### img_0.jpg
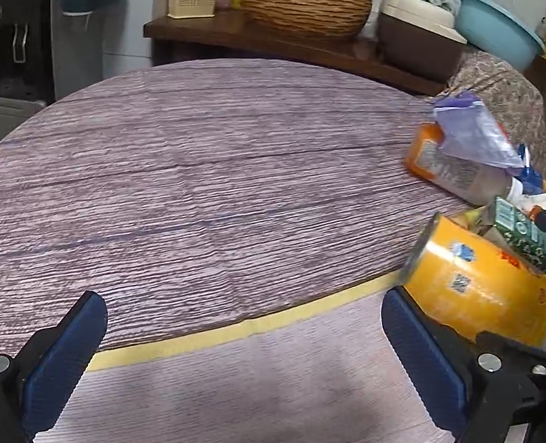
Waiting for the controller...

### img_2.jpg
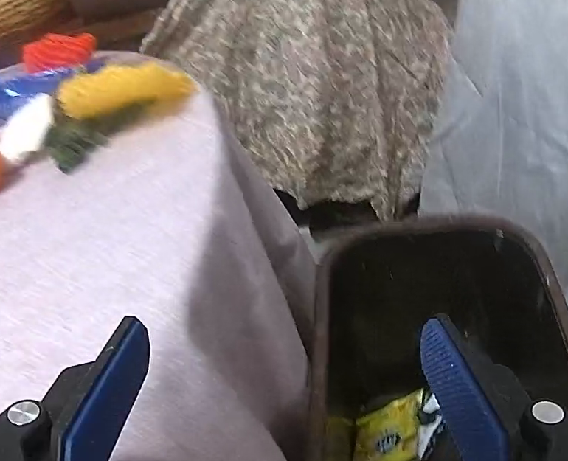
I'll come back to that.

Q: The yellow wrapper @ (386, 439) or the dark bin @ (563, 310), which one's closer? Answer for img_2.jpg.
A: The dark bin.
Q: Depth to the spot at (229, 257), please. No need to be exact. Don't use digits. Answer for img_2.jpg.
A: Twenty-two centimetres.
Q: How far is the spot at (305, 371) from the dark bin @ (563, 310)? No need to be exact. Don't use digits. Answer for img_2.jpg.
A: Twenty-one centimetres.
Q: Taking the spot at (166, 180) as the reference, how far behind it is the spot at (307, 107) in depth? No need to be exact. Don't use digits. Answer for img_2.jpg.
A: Fifty-seven centimetres.
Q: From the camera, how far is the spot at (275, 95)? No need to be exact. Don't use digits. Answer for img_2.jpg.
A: Eighty-two centimetres.
